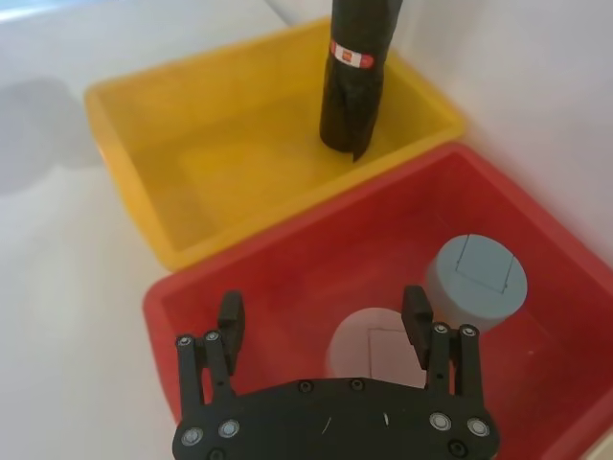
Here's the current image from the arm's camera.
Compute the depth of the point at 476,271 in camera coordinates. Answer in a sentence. Along the camera's viewing axis, the point at 476,271 is 19.9 cm out.
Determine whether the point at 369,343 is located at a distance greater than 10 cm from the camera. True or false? true
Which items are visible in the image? Two bins, two round objects, a dark cylindrical object, a gripper
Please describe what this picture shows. A black gripper is positioned over a red bin holding two round objects, beside a yellow bin containing a dark, roughly cylindrical object.
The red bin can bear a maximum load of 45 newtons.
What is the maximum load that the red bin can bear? The red bin can bear a maximum load of 45 newtons.
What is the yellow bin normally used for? Holding or storing items
